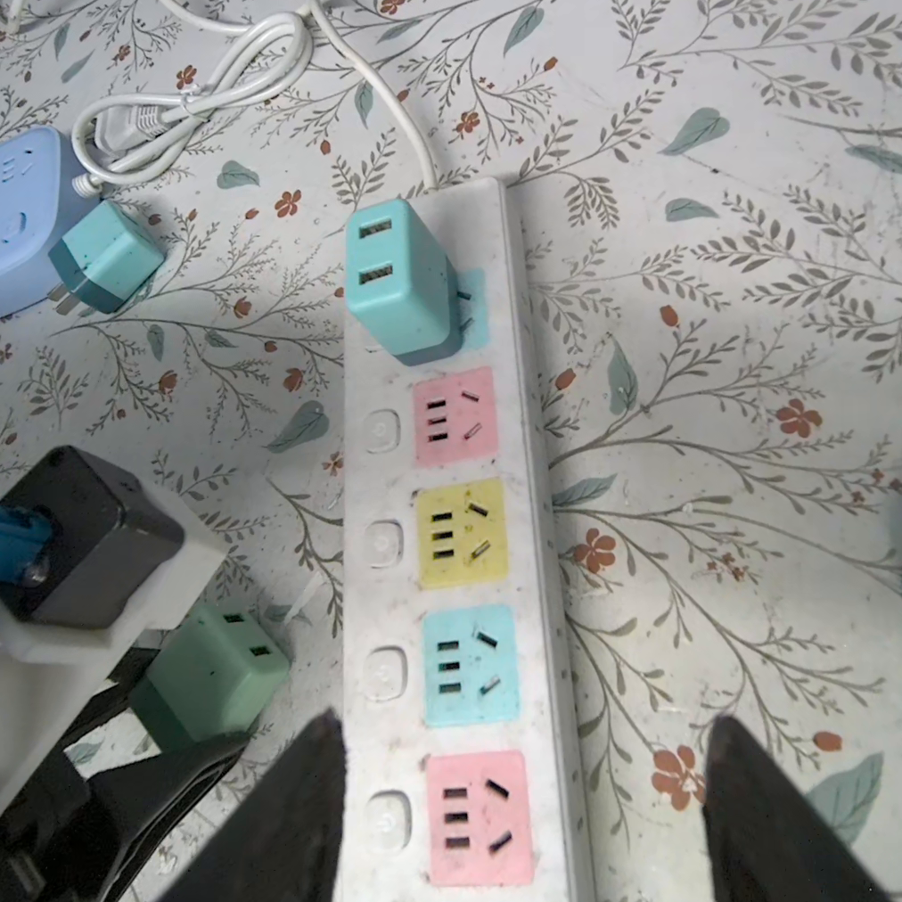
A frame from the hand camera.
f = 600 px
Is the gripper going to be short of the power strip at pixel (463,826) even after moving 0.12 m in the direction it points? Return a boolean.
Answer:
False
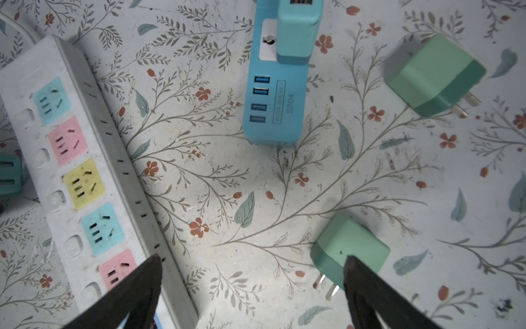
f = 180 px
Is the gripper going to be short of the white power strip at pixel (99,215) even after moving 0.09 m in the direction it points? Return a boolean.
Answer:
False
